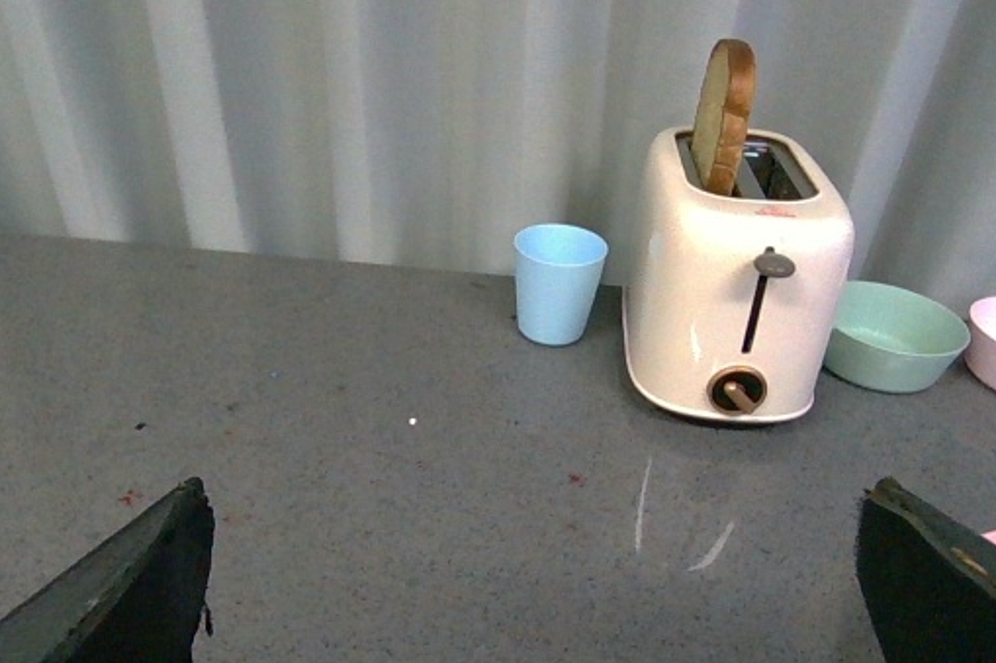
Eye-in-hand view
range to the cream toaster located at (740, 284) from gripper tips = 43.5 centimeters.
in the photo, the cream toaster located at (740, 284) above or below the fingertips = Above.
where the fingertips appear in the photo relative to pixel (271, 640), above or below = Above.
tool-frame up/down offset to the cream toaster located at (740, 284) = 14.6 centimeters down.
